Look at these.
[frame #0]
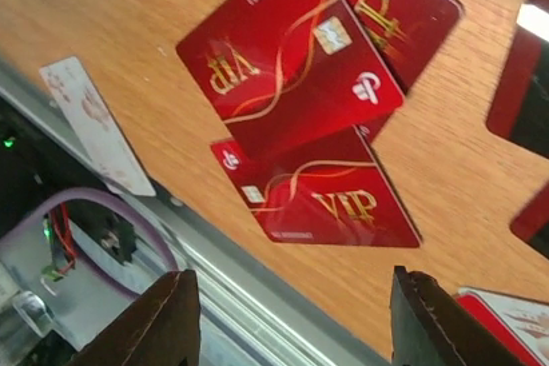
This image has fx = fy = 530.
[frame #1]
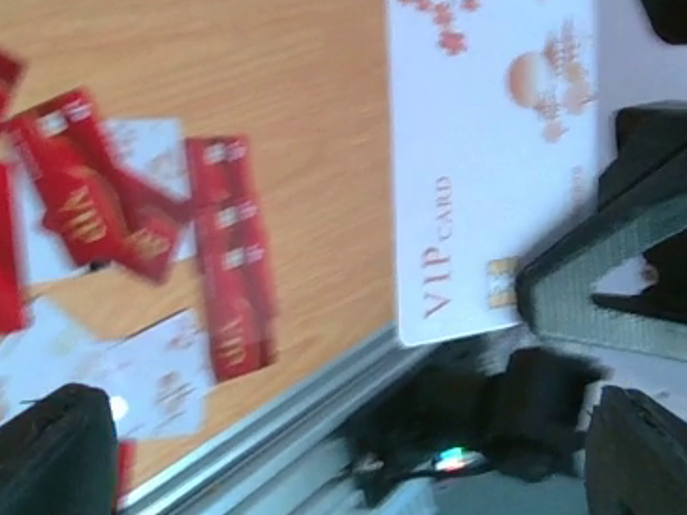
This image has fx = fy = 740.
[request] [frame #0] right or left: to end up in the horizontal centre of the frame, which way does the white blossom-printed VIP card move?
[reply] right
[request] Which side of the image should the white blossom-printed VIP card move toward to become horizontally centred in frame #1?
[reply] left
